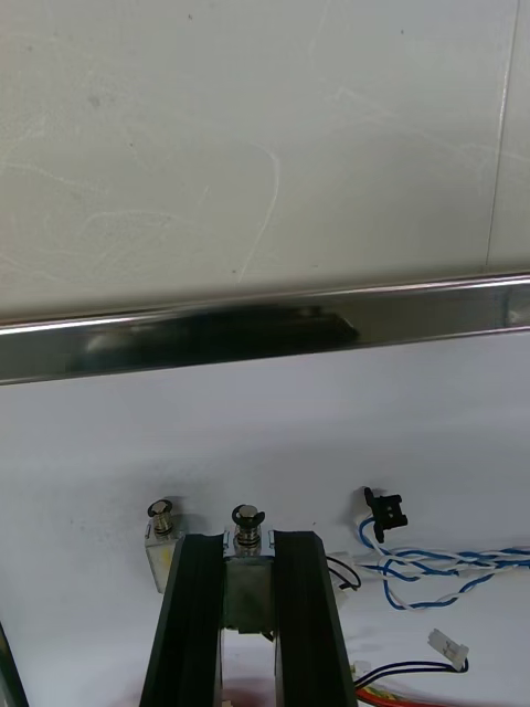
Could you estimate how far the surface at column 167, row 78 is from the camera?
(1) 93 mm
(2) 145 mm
1
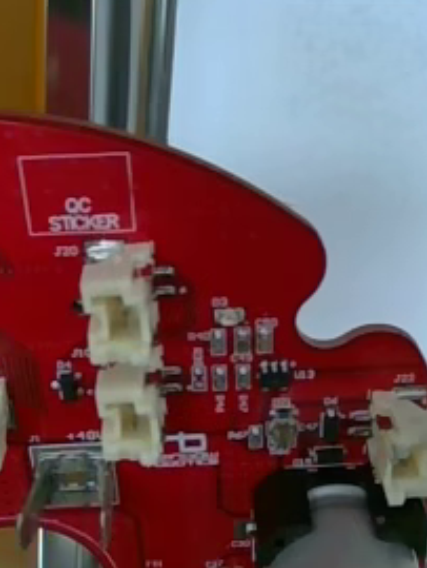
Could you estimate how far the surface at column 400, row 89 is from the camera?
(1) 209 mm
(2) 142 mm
1
